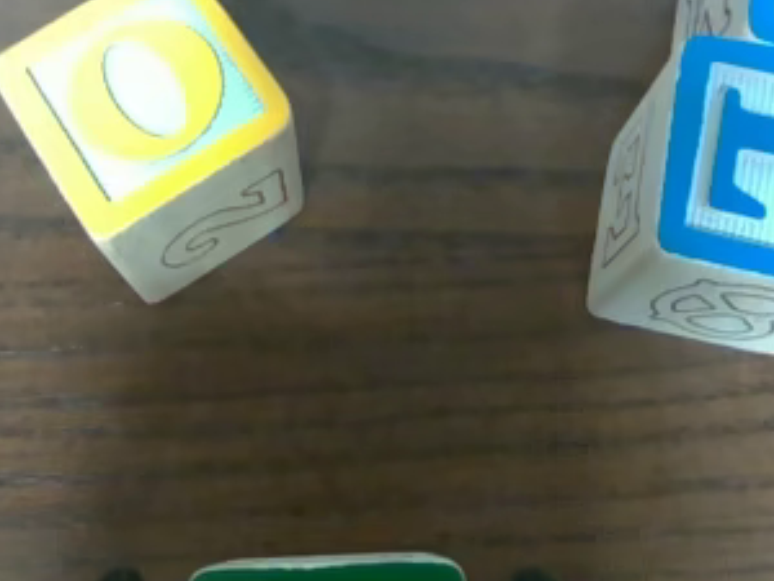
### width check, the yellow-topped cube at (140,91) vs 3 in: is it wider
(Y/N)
N

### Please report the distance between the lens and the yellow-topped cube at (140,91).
4.0 in

